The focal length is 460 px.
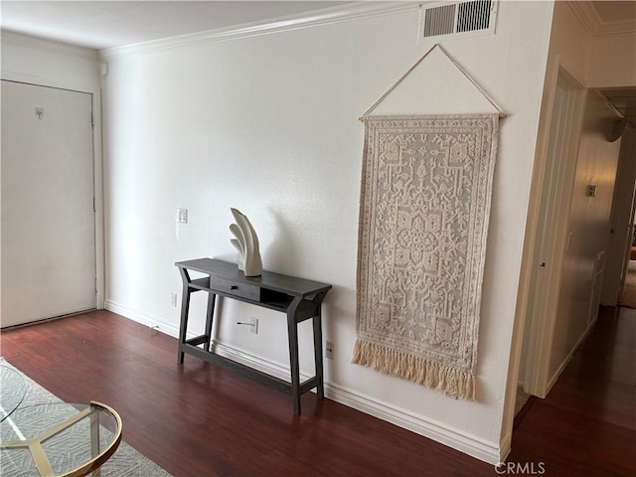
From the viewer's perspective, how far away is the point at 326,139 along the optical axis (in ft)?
9.30

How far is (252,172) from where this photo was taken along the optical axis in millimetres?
3240

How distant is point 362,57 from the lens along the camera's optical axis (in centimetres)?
264

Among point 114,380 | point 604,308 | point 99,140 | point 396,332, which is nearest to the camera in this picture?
point 396,332

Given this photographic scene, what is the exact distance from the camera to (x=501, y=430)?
7.69ft

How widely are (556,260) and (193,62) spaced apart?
9.72 ft

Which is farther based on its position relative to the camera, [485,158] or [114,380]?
[114,380]

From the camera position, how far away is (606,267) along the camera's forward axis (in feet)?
17.8

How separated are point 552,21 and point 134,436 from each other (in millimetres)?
2936

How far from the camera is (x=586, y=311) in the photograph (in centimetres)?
417

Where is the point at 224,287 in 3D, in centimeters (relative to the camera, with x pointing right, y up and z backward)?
(-64, -33, -308)

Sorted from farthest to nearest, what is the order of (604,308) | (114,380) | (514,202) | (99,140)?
(604,308), (99,140), (114,380), (514,202)

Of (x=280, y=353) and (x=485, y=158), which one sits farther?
(x=280, y=353)

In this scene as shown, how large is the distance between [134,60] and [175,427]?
3.05 meters

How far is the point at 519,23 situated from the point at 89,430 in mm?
2735

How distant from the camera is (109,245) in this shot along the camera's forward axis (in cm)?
448

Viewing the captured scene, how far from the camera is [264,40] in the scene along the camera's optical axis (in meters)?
3.07

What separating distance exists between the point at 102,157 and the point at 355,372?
3.19 meters

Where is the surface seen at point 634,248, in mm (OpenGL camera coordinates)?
(5779, -191, -8312)

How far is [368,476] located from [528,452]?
0.92m

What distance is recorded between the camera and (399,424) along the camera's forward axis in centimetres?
268

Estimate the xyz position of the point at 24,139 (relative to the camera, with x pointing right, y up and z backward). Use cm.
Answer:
(-247, 83, -382)

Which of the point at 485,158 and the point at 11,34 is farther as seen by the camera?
the point at 11,34
